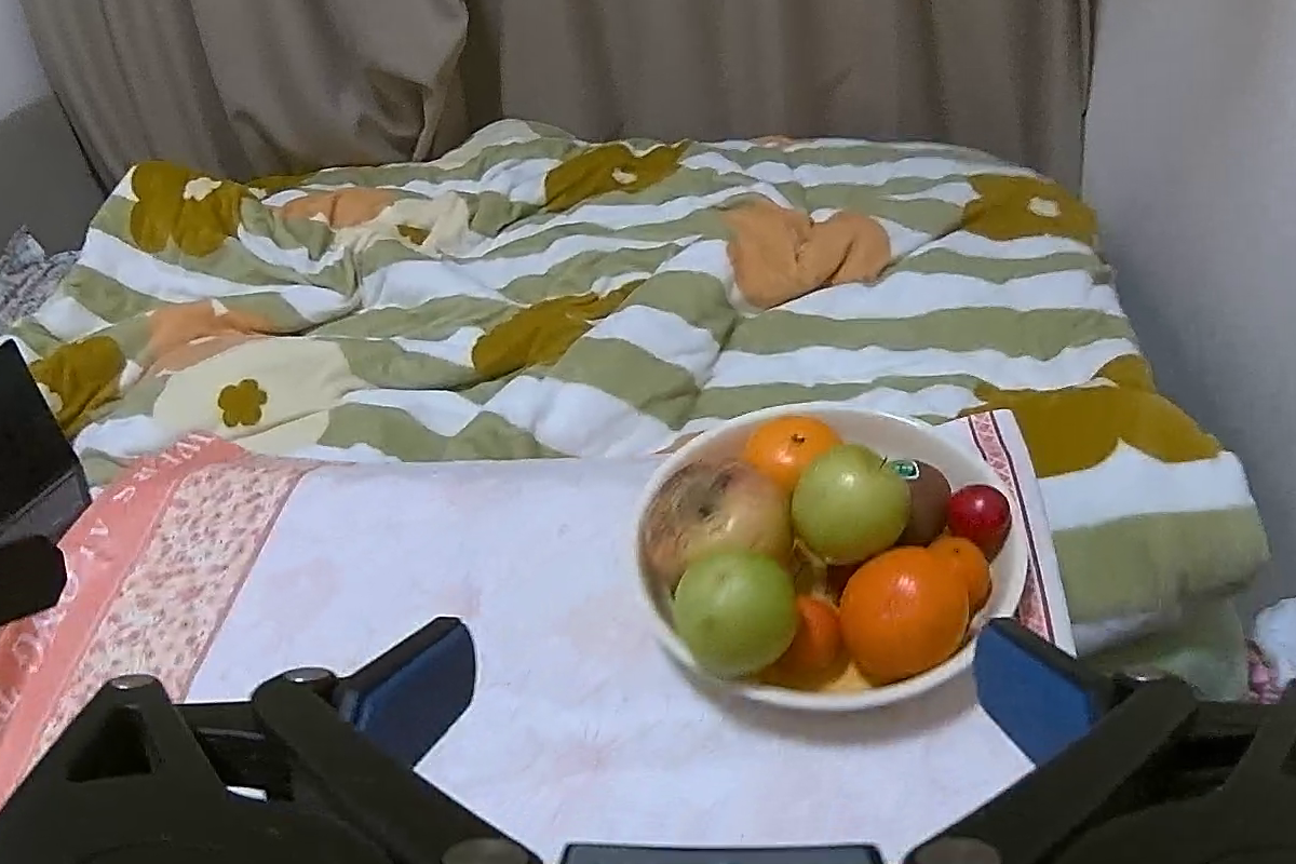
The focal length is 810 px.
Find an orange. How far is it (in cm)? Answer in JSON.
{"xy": [902, 607], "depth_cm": 33.8}
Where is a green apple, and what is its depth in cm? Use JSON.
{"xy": [848, 504], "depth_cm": 35.5}
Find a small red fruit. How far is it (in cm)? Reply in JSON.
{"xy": [980, 514], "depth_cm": 38.3}
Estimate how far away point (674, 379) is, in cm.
82.9
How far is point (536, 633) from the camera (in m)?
0.399
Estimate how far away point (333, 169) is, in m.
1.409
